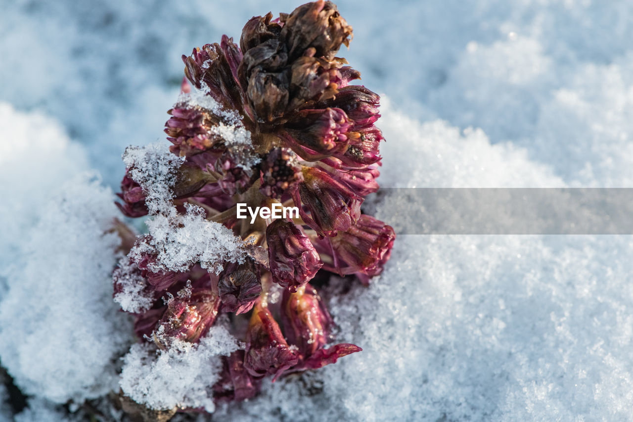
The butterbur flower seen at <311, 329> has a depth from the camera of 0.12 m.
